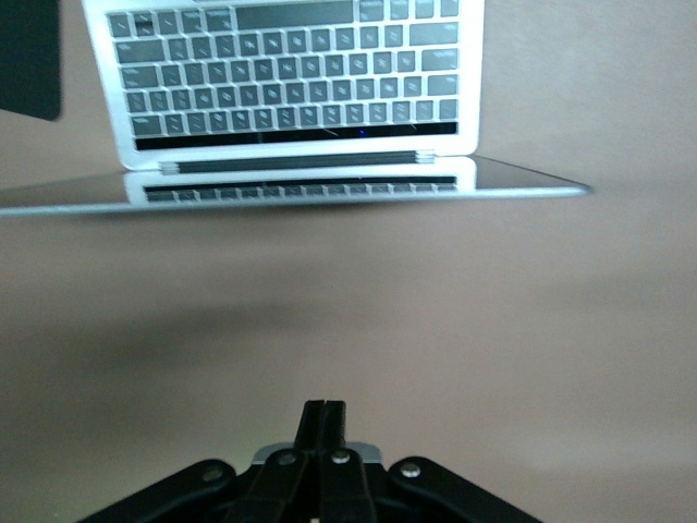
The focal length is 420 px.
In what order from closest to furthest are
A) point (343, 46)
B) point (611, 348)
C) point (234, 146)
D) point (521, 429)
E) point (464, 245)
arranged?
point (343, 46) < point (234, 146) < point (464, 245) < point (611, 348) < point (521, 429)

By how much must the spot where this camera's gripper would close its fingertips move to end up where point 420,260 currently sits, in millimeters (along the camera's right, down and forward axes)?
(74, -67, 226)

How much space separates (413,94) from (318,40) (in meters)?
0.09

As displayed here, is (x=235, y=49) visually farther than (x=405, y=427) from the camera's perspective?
No

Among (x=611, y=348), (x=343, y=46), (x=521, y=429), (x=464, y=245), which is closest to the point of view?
(x=343, y=46)

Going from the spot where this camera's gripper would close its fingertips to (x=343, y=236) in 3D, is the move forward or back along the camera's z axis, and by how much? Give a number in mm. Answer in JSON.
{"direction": "forward", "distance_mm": 221}

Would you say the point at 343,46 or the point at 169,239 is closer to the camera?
the point at 343,46

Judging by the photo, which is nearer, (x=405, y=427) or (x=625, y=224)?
(x=625, y=224)

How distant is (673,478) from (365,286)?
41.3 centimetres

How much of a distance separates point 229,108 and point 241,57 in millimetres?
40

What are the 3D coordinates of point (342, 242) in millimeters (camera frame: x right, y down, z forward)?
(-9, -22, 386)

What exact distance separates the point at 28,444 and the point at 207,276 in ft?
1.02

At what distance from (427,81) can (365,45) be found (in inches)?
2.20

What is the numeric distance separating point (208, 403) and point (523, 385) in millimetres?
332

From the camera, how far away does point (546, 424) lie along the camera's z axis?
0.45 meters

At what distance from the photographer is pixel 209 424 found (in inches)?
18.12

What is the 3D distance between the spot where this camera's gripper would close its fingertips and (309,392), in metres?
0.29

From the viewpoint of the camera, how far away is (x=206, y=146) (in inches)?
14.00

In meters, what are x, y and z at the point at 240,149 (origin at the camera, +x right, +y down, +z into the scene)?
(-0.094, -0.098, 0.356)

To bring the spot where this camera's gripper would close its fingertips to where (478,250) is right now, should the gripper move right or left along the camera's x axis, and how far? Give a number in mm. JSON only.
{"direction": "right", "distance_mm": 126}

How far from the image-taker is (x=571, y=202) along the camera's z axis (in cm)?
36.8

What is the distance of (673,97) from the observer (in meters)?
0.34

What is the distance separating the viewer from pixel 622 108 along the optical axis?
0.34 m

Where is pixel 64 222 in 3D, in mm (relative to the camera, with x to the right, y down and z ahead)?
(-267, -40, 388)

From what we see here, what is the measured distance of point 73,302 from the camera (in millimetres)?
415

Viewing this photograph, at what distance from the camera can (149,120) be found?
0.35 metres

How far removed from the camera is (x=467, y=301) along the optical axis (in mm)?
402
